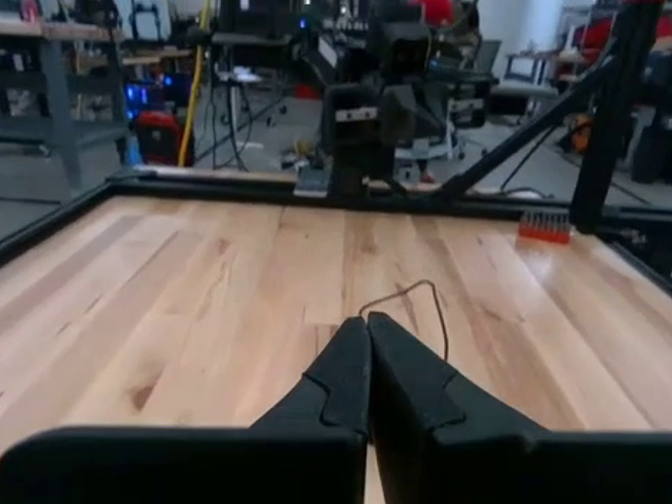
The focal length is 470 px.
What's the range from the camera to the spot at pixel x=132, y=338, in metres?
0.393 metres
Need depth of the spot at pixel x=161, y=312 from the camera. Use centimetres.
42.8 centimetres
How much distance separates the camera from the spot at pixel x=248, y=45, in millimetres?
956 millimetres
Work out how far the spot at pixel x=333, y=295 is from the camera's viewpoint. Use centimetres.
46.9 centimetres
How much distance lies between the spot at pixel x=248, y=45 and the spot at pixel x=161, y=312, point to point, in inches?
28.3 inches
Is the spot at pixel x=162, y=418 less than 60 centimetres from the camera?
Yep
